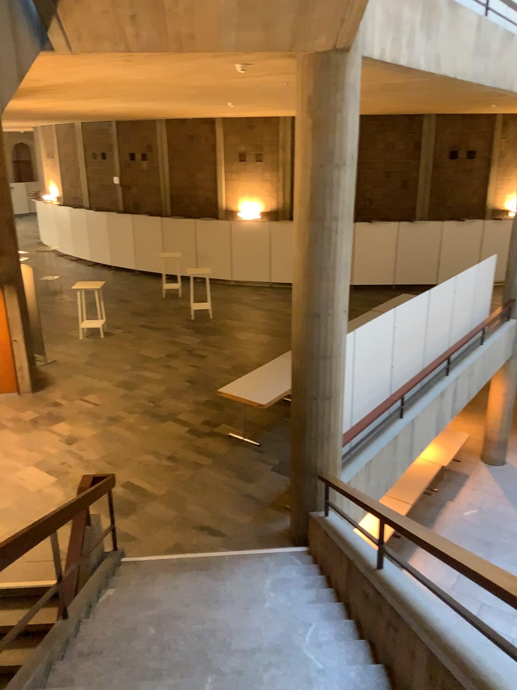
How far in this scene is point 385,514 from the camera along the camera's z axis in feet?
10.8

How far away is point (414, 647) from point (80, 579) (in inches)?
112

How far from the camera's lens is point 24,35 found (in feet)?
12.4

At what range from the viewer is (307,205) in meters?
4.92

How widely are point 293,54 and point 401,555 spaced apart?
375 cm

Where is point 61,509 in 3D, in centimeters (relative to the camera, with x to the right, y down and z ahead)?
(-117, 103, 344)

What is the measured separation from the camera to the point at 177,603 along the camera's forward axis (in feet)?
14.0

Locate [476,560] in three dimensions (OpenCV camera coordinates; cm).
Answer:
(83, 85, 217)

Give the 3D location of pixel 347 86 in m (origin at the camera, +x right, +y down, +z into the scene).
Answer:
(0.71, -1.99, 4.53)

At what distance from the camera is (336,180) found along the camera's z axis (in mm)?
4746

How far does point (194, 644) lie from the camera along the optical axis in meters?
3.62

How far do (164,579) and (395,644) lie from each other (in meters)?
2.43

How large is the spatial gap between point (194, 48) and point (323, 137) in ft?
4.00

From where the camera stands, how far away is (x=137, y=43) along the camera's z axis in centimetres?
429

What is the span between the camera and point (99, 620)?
403cm

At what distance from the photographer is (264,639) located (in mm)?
3656
